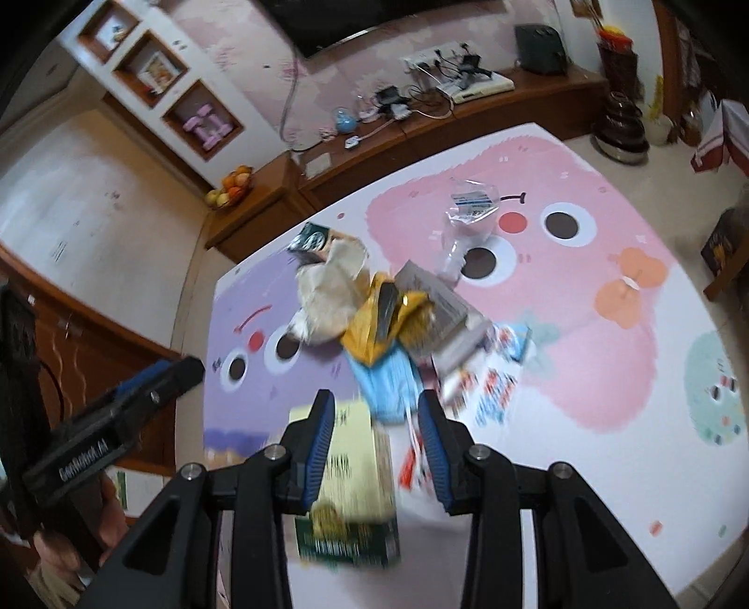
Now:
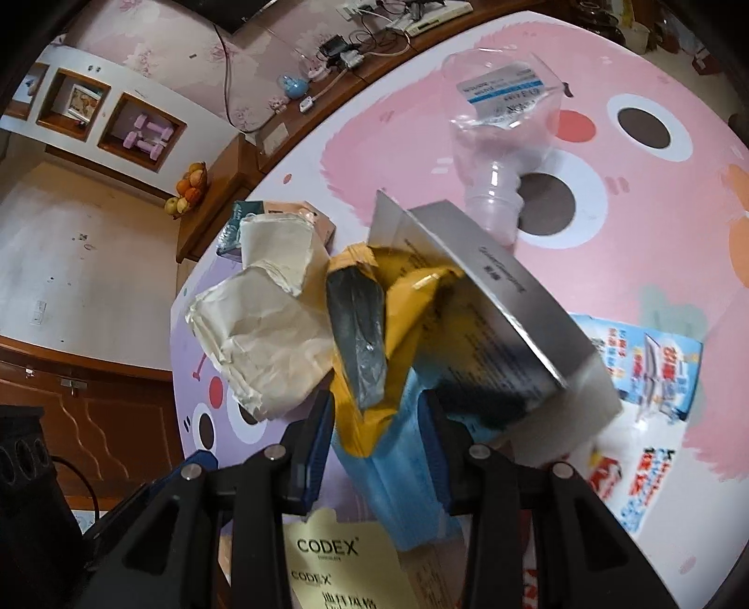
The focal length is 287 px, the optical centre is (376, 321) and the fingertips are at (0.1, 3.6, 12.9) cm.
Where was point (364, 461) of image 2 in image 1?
[365, 368]
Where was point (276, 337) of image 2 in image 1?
[333, 300]
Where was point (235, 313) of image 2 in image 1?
[319, 281]
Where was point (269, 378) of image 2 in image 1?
[325, 317]
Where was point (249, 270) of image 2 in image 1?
[330, 263]
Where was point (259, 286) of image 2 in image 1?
[333, 272]
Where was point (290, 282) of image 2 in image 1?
[350, 275]
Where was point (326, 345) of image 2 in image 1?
[353, 312]
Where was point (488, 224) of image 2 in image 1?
[445, 269]
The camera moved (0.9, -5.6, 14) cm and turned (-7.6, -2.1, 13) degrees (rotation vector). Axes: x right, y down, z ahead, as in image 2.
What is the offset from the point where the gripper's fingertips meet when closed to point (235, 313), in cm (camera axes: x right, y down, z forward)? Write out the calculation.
Match in image 1: (319, 281)
Lens distortion: too large to triangulate
Depth by eye ≈ 11.5 cm
Right of the camera ≈ -6.2 cm
Down from the camera ≈ -0.3 cm
Offset = (right, down, depth) - fingertips = (-6.2, -0.3, 11.5) - (0.1, 3.6, 12.9) = (-6.3, -3.9, -1.4) cm
If I closed now, would that point be between the fingertips? no
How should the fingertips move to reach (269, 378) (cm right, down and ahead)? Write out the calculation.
Match in image 1: (325, 317)
Lens distortion: small
With the camera's turn undone = (325, 317) rotated by (7.6, 2.1, -13) degrees = (331, 290)
Parallax in y = 290 - 378 = -88 px
Pixels from centre = 290 - 321 = -31 px
Depth = (focal length × move down - pixels from centre × move ahead) / parallax = (287 × (-5.6) - (-31) × 14) / (-88) = (-1607.2 - (-434)) / (-88) = -1173.2 / (-88) = 13.3 cm
Right of the camera ≈ -5.3 cm
Down from the camera ≈ 2.8 cm
Offset = (right, down, depth) - fingertips = (-5.3, 2.8, 13.3) - (0.1, 3.6, 12.9) = (-5.4, -0.8, 0.4) cm
If I closed now, would that point be between the fingertips? no
